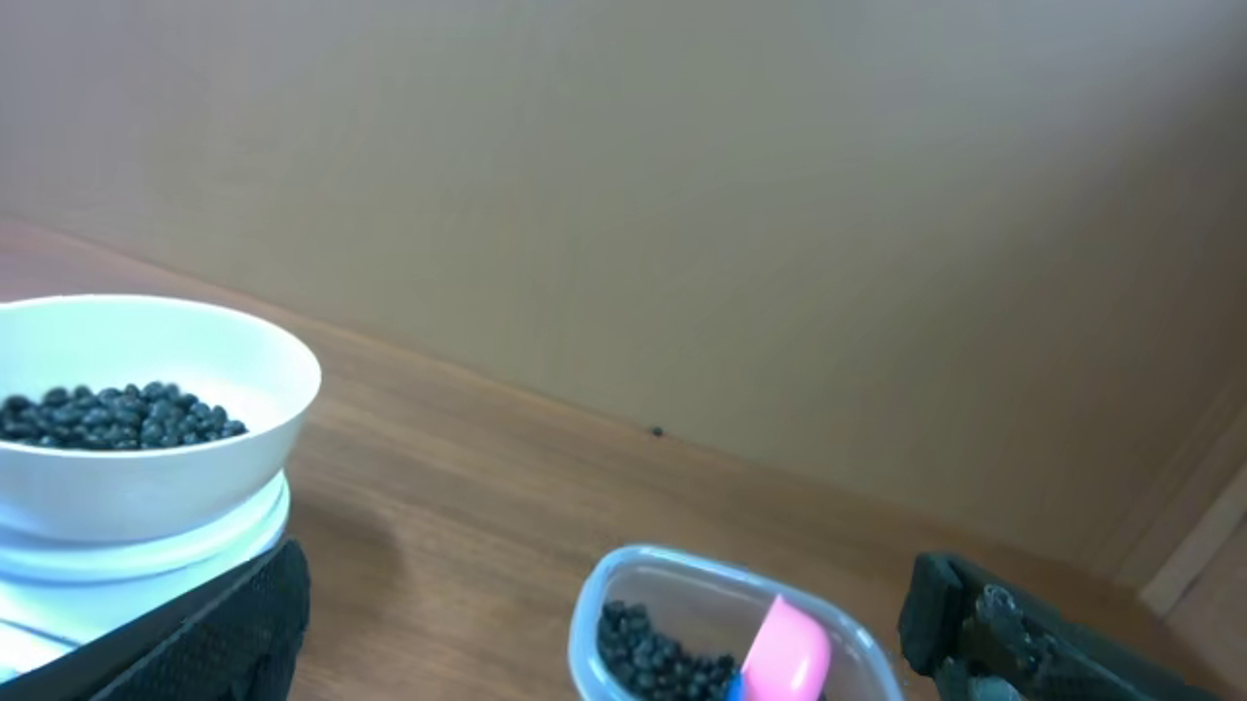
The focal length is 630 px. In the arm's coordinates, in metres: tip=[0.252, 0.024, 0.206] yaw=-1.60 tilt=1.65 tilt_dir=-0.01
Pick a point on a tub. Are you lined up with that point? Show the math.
Tub: pixel (587, 604)
Spot straight below the gripper: below the picture
Offset right in the picture ≈ 0.030 m
Offset up in the picture ≈ 0.164 m
Picture right, in the arm's axes = (cos(yaw), sin(yaw)) = (cos(-1.60), sin(-1.60)) = (-0.029, -1.000)
Picture up, in the arm's axes = (-sin(yaw), cos(yaw)) = (1.000, -0.029)
Move = offset right × picture right + offset up × picture up = 0.030 × (-0.029, -1.000) + 0.164 × (1.000, -0.029) = (0.163, -0.035) m
Target = tip + move = (0.252, 0.024) + (0.163, -0.035) = (0.415, -0.011) m
Length of the move = √(0.163² + (-0.035)²) = 0.167 m
Lined up (within 0.02 m)? 0.167 ≥ 0.02, so no
